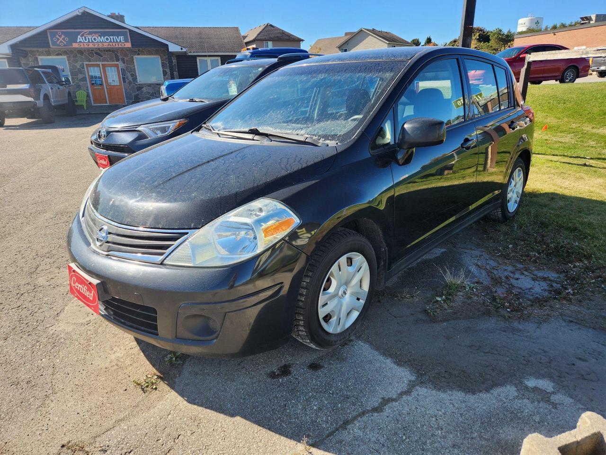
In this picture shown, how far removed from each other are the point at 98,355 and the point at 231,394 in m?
0.95

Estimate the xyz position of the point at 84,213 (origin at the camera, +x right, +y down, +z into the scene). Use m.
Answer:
(-1.39, -0.09, 2.63)

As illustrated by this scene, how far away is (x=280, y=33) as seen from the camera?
40.9 m

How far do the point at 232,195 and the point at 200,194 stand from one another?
18 cm

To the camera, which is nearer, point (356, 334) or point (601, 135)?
point (356, 334)

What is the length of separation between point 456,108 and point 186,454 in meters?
3.03

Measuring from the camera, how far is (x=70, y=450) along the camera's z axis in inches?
76.4

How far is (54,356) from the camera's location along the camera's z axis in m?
2.56

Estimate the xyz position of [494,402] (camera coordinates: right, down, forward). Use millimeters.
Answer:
(993, 907, 2141)

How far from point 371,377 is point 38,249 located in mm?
3537

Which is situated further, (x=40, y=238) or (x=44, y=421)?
(x=40, y=238)

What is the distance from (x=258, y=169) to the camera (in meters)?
2.33

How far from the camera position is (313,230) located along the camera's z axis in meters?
2.15

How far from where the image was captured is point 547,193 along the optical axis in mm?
5539

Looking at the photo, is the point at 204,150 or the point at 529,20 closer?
the point at 204,150

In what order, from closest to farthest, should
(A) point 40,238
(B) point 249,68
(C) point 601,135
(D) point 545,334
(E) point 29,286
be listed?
(D) point 545,334 → (E) point 29,286 → (A) point 40,238 → (B) point 249,68 → (C) point 601,135

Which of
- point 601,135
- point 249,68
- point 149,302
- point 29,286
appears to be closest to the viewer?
point 149,302

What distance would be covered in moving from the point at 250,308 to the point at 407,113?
69.6 inches

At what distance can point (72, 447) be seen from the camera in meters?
1.95

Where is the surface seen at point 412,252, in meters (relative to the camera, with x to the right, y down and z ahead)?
(0.81, 0.19, 3.07)

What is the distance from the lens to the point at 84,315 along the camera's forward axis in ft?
9.82

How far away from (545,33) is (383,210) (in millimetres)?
50699

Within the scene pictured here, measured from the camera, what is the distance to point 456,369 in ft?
7.81
